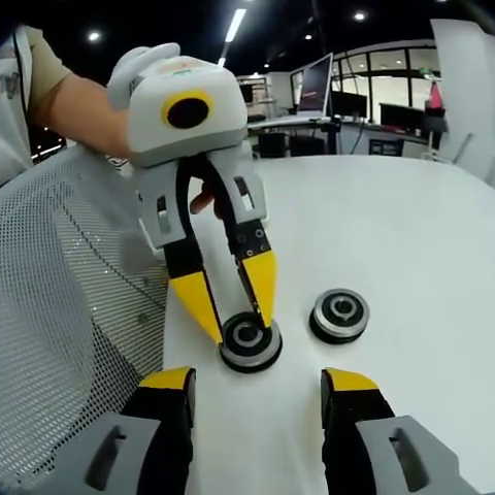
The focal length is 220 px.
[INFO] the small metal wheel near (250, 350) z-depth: 130 mm
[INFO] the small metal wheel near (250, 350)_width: 38 mm
